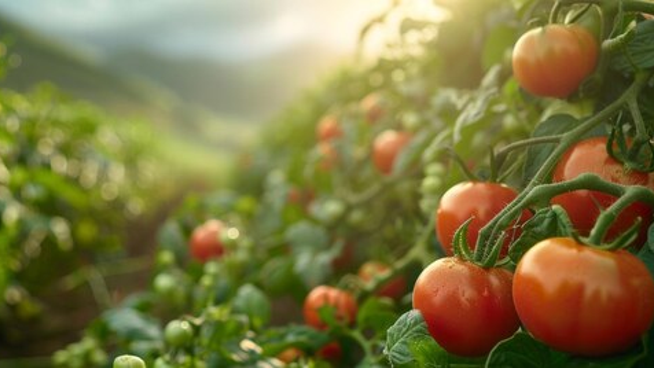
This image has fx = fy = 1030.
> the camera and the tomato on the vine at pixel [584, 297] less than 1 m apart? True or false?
true
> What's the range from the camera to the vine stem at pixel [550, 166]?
0.594 m.
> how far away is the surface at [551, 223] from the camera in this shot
About 0.539 m from the camera.
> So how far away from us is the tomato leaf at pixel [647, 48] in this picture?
0.614 m.
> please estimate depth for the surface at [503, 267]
0.580 m.
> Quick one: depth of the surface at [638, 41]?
It's about 0.617 m away.
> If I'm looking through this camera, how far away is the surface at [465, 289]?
Roughly 0.561 m from the viewpoint.
